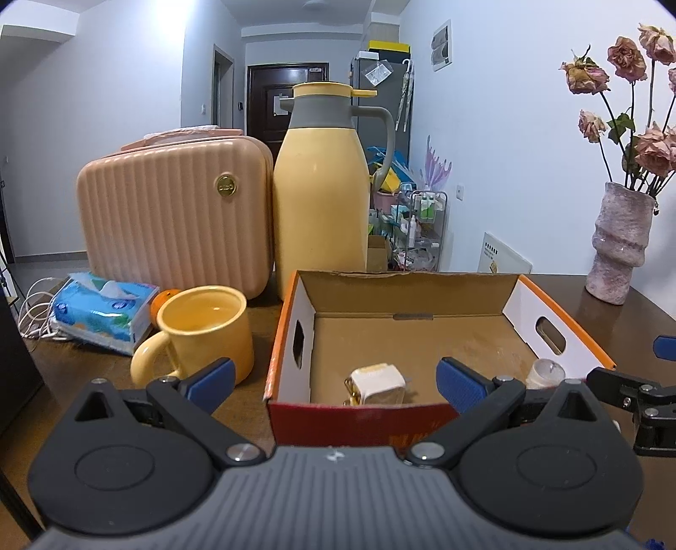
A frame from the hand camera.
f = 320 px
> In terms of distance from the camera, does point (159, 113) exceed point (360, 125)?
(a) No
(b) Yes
a
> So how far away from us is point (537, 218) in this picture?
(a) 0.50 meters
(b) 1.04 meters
b
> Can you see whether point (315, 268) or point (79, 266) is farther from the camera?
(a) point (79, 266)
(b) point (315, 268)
a
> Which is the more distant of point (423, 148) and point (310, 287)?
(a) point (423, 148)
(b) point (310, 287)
a
